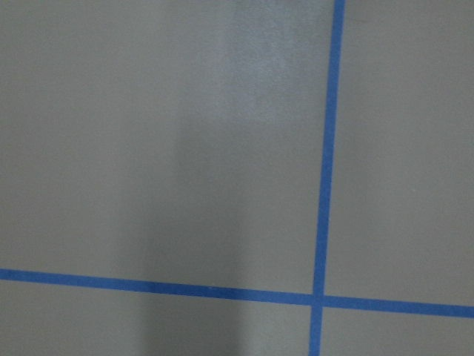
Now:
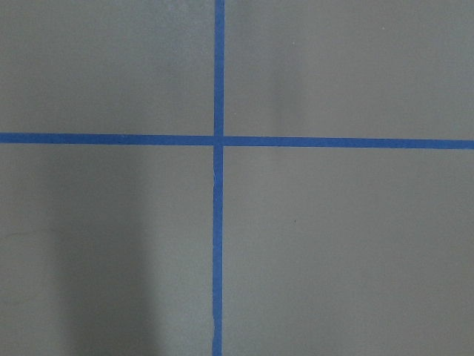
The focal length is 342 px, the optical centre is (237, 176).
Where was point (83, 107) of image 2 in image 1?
[172, 255]
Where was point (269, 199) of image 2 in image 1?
out of view
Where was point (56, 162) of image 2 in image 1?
[139, 313]
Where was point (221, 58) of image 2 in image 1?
[325, 205]
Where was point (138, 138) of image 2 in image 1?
[228, 292]
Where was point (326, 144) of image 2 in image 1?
[449, 312]
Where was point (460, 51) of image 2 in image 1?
out of view
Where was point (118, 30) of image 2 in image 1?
[214, 173]
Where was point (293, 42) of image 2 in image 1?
[410, 189]
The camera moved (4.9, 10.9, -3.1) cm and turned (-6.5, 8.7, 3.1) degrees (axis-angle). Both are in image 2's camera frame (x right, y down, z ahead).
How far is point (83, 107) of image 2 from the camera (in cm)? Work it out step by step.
In image 1: (172, 255)
Lens distortion: small
Without the rotation = (172, 255) rotated by (6.5, -8.7, -3.1) degrees = (122, 222)
Parallax in y = 222 - 107 = 115 px
Pixels from centre = 222 - 176 = 46 px
Depth = (focal length * move down - pixels from centre * move ahead) / parallax = (342 * 10.9 - 46 * (-3.1)) / 115 = (3727.8 - (-142.6)) / 115 = 3870.4 / 115 = 33.7 cm
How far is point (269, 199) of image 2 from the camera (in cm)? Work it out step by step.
In image 1: out of view, so can't triangulate
Depth by eye ≈ 36.1 cm
